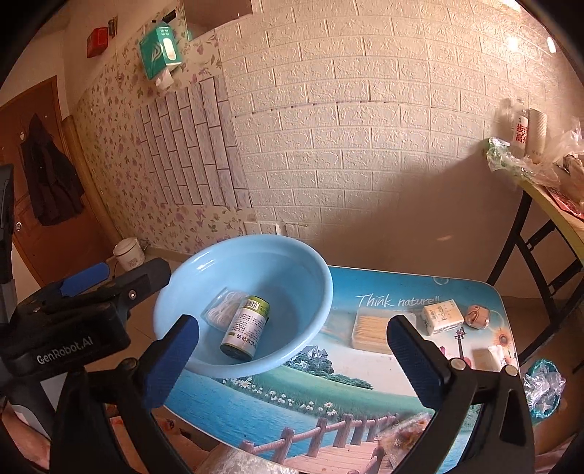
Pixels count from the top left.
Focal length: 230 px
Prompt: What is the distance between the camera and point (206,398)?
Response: Somewhere near 247 millimeters.

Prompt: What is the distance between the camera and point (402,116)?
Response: Somewhere near 530 millimeters.

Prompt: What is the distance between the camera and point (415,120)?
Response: Somewhere near 520 millimeters.

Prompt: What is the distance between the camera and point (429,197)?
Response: Somewhere near 654 millimeters.

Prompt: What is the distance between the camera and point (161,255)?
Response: Somewhere near 1503 millimeters.

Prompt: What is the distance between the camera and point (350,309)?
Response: Somewhere near 351 millimeters.

